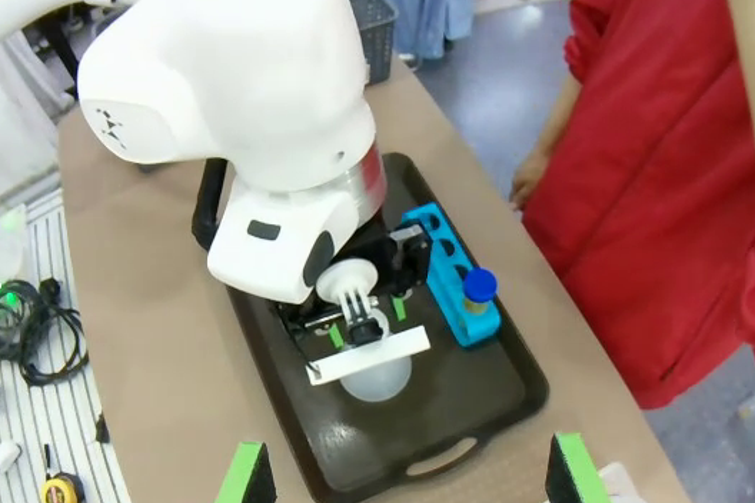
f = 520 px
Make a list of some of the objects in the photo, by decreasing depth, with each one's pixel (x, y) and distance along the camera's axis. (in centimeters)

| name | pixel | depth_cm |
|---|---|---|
| blue tube rack | [449, 265] | 58.1 |
| translucent plastic container | [383, 382] | 53.7 |
| yellow tube with blue cap | [479, 285] | 51.0 |

